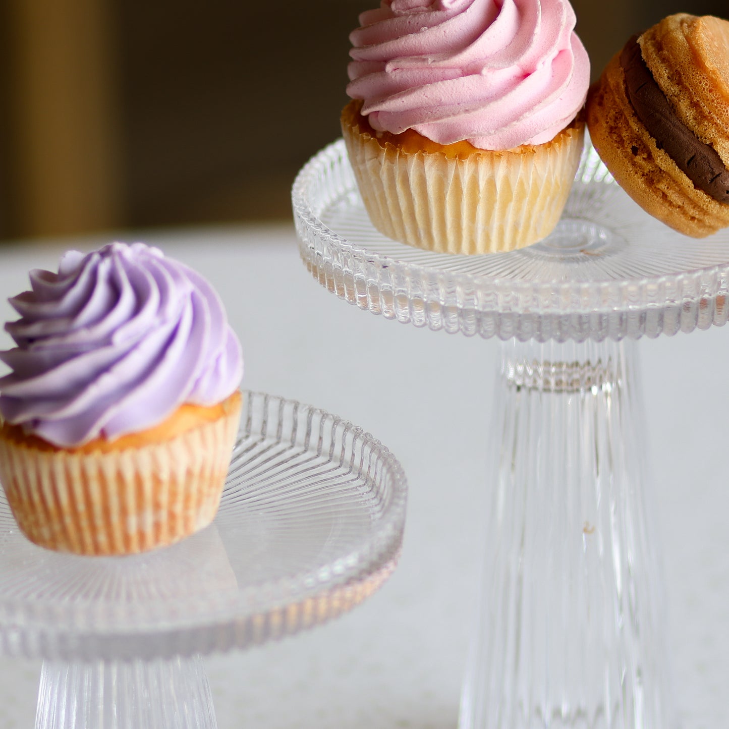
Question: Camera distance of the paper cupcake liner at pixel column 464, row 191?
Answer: 47.6 cm

